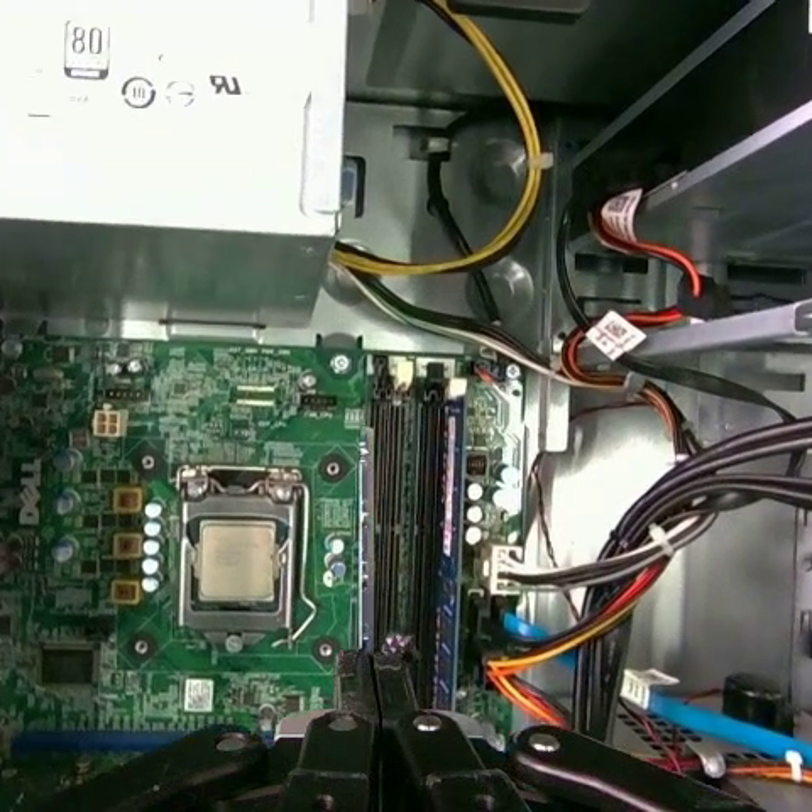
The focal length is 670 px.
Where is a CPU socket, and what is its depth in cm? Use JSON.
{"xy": [244, 515], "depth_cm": 26.8}
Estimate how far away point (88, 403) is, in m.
0.269
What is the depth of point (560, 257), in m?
0.224
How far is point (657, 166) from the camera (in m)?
0.220
